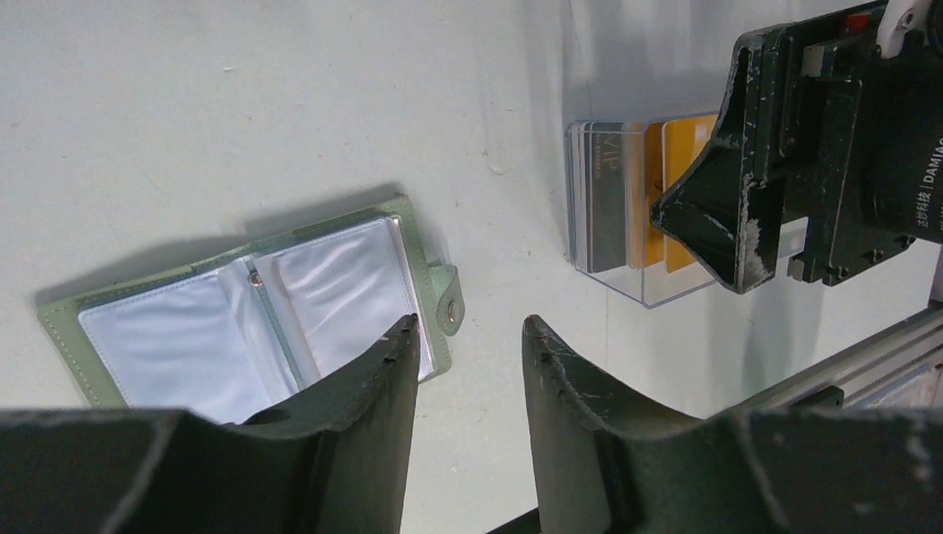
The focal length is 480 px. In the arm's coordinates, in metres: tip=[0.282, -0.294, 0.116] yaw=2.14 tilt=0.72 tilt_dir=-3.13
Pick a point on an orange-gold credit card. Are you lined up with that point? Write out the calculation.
Orange-gold credit card: at (685, 132)
Where the gripper would land if lowered straight down: (387, 257)
Error right in the picture: about 0.164 m
Error up in the picture: about 0.058 m
Picture right, in the arm's axes = (cos(yaw), sin(yaw)) = (cos(2.14), sin(2.14)) = (-0.539, 0.842)
Picture up, in the arm's axes = (-sin(yaw), cos(yaw)) = (-0.842, -0.539)
Move = error right * picture right + error up * picture up = 0.164 * (-0.539, 0.842) + 0.058 * (-0.842, -0.539) = (-0.137, 0.107) m
New position = tip + move = (0.282, -0.294) + (-0.137, 0.107) = (0.145, -0.187) m
Length of the move = sqrt((-0.137)^2 + 0.107^2) = 0.174 m
Lined up (within 0.02 m)? 0.174 >= 0.02, so no
